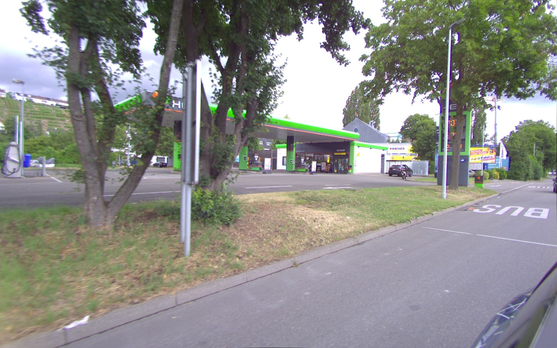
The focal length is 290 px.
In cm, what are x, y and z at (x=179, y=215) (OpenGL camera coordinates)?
(-189, -86, -571)

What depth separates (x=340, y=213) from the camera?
7.83 meters

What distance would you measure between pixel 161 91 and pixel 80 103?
117 centimetres

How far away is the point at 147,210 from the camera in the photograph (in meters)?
6.14

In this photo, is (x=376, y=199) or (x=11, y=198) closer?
(x=11, y=198)

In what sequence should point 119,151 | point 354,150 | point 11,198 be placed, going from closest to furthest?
point 119,151 < point 11,198 < point 354,150

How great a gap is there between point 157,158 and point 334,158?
37495mm

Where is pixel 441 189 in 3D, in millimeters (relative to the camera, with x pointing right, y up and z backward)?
(9887, -1067, -17126)

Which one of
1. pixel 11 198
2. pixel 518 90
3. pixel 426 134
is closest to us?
pixel 11 198

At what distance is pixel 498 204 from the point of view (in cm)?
1324

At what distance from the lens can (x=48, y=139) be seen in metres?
65.3

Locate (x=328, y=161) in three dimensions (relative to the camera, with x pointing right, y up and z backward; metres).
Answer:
(7.86, 1.35, -41.96)

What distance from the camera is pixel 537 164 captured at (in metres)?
60.1

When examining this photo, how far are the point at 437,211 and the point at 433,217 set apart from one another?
738mm

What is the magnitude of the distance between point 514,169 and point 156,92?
7081 cm

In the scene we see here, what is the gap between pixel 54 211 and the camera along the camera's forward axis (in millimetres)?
5382

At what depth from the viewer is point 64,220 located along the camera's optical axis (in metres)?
4.82

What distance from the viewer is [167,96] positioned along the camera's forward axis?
437cm

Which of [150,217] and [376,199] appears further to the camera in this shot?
[376,199]

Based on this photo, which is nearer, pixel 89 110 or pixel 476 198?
pixel 89 110

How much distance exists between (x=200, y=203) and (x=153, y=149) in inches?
56.3

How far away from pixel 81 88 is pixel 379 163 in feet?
144

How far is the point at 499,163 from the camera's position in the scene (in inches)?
2271
